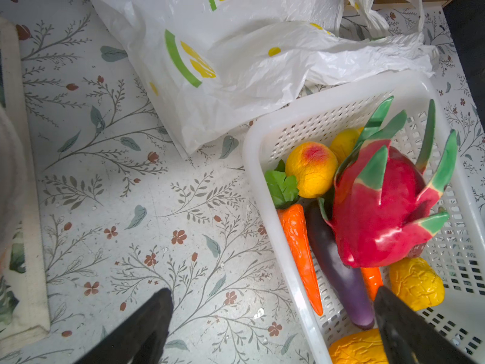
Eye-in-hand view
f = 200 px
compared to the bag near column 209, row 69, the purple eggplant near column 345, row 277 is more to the right in this shot.
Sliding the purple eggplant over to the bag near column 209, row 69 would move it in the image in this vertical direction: up.
